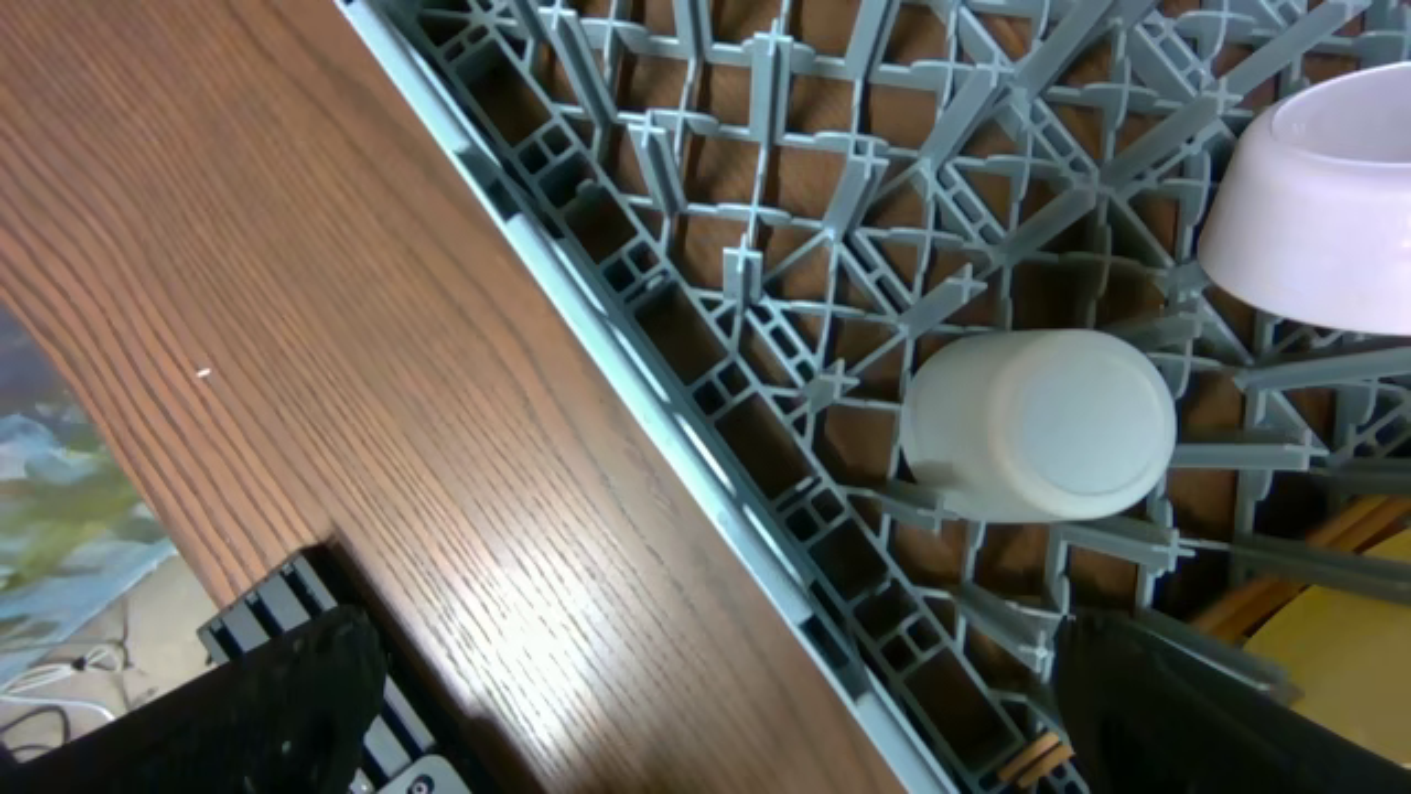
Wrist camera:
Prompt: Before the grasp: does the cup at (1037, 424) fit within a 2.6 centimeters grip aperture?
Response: no

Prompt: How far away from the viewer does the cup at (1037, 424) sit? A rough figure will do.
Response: 21 centimeters

